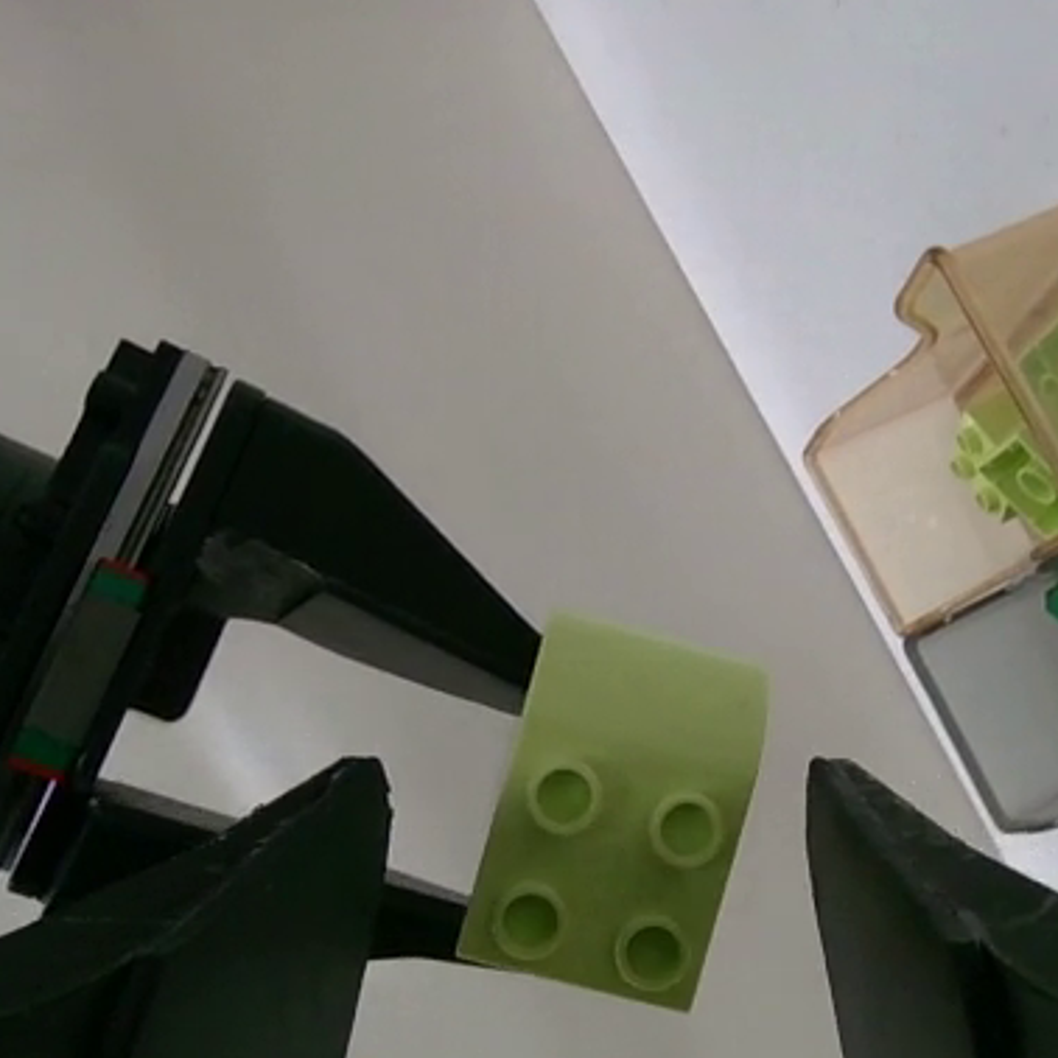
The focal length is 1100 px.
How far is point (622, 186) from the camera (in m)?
0.68
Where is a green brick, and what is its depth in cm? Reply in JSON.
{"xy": [619, 813], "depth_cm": 14.0}
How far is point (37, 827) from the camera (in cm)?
14.6
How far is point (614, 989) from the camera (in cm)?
14.2
